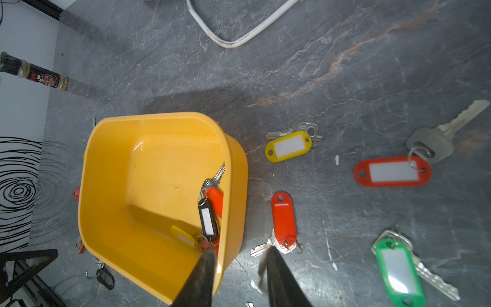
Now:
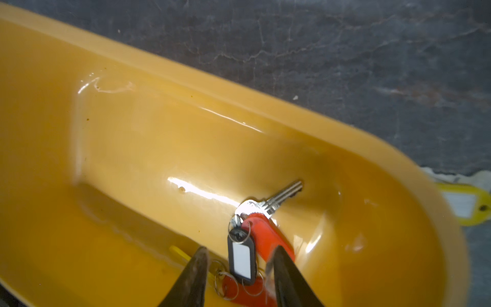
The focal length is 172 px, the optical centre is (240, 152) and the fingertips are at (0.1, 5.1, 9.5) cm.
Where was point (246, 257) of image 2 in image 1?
[208, 217]
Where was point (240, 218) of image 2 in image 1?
[203, 192]
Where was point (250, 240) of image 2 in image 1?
[207, 203]
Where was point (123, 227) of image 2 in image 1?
[148, 225]
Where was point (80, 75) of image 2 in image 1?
[134, 141]
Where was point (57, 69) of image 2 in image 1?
[125, 140]
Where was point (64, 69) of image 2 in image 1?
[128, 140]
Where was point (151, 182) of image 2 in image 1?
[163, 192]
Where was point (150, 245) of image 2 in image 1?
[161, 233]
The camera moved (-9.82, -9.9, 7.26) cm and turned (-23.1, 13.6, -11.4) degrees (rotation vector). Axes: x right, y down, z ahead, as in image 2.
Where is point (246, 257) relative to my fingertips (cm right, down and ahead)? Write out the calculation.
Same point in image 1: (208, 217)
Lens distortion: small
Corrected for the turn = (208, 217) rotated by (23.1, -13.6, 11.4) degrees = (160, 135)
Disparity in y = 135 - 257 = -122 px
Pixels from centre = 135 - 152 = -17 px
Depth = (focal length · move down - pixels from centre · move ahead) / disparity = (172 · (-9.9) - (-17) · 7.26) / (-122) = (-1702.8 - (-123.42)) / (-122) = -1579.38 / (-122) = 12.9 cm
Right of the camera ≈ 0.4 cm
Down from the camera ≈ 7.3 cm
Offset = (right, down, depth) - fingertips = (0.4, 7.3, 12.9) - (0.1, 5.1, 9.5) = (0.3, 2.2, 3.4) cm
Would closing now pinch that exact spot? no
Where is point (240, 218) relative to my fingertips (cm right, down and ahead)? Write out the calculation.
Same point in image 1: (203, 192)
Lens distortion: small
Corrected for the turn = (203, 192) rotated by (23.1, -13.6, 11.4) degrees = (156, 109)
Disparity in y = 109 - 218 = -109 px
Pixels from centre = 109 - 152 = -43 px
Depth = (focal length · move down - pixels from centre · move ahead) / disparity = (172 · (-9.9) - (-43) · 7.26) / (-109) = (-1702.8 - (-312.18)) / (-109) = -1390.62 / (-109) = 12.8 cm
Right of the camera ≈ 0.0 cm
Down from the camera ≈ 4.5 cm
Offset = (right, down, depth) - fingertips = (0.0, 4.5, 12.8) - (0.1, 5.1, 9.5) = (-0.1, -0.6, 3.3) cm
Would closing now pinch that exact spot? no
